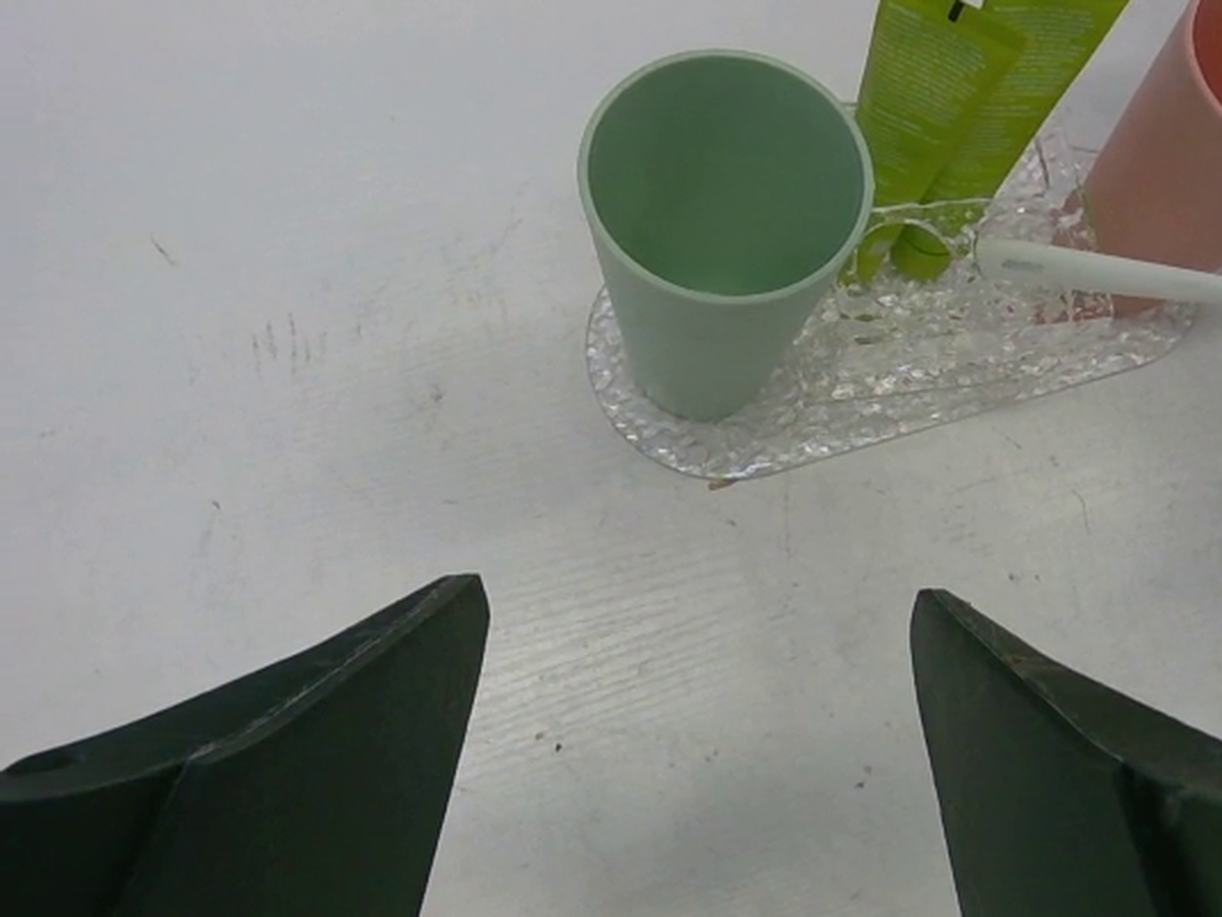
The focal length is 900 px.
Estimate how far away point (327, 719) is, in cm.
9.4
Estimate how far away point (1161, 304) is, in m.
0.408
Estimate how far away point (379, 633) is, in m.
0.116
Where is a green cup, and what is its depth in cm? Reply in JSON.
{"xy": [721, 165], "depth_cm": 31.5}
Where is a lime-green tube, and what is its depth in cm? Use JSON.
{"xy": [1065, 17], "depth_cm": 27.2}
